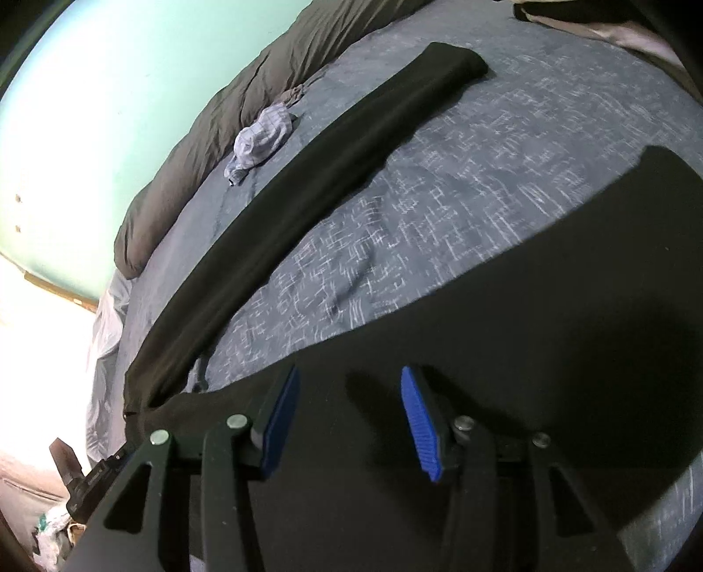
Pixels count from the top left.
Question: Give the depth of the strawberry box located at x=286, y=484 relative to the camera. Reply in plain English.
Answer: This photo doesn't show any strawberry box.

